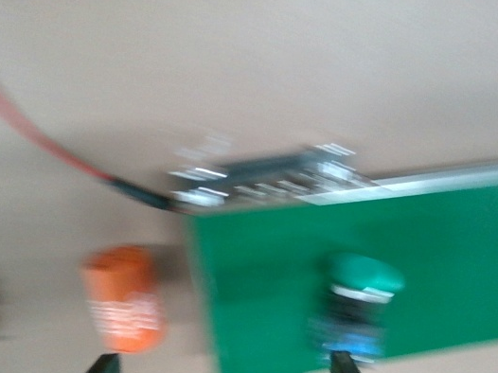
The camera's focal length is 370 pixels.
Gripper needs to face the orange cylinder @ (x=118, y=275). What's the shift across and up/down? Report lengths in centimeters.
Slide 9.1 cm left and 1.2 cm up.
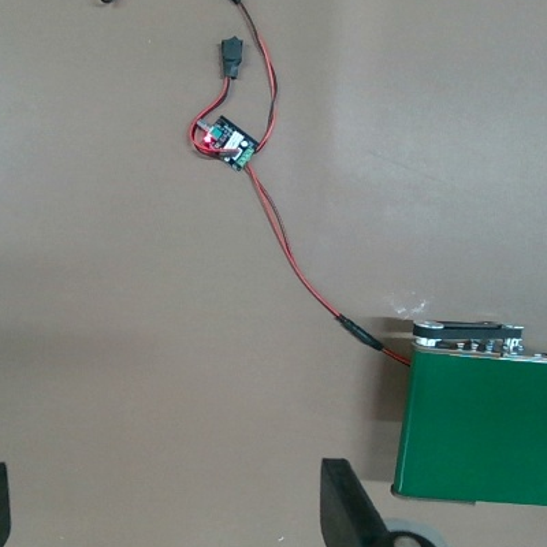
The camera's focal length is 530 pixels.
Gripper needs to face the small circuit board @ (x=226, y=137). What's the shift across and up/down? Report lengths in centimeters.
Slide 3.5 cm right and 16.6 cm up.
